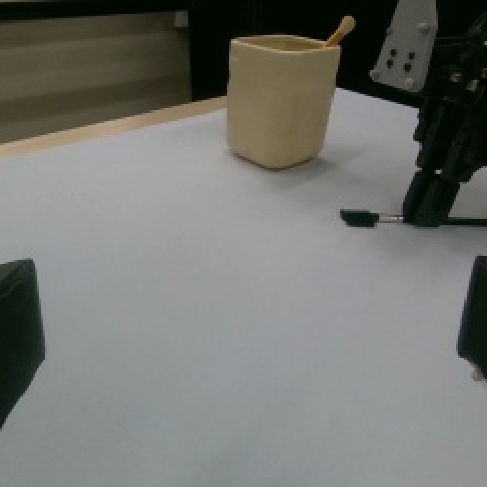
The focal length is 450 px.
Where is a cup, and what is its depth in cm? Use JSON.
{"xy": [283, 66], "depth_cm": 37.8}
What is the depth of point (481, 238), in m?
0.34
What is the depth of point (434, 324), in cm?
26.0
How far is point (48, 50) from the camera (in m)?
1.48
